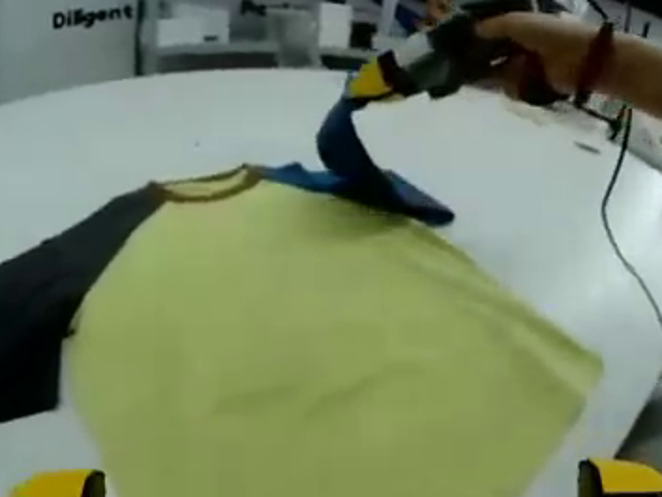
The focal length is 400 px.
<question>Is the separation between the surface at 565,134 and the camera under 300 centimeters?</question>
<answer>yes</answer>
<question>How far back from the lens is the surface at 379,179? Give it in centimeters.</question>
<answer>about 42.6 centimeters</answer>
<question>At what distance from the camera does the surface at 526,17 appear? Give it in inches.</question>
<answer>about 9.3 inches</answer>
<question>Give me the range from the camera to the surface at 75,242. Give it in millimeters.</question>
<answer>about 316 millimeters</answer>
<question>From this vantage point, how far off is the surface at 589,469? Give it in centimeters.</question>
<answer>about 8.0 centimeters</answer>
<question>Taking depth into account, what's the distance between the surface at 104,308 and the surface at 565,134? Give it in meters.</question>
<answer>about 1.501 meters</answer>
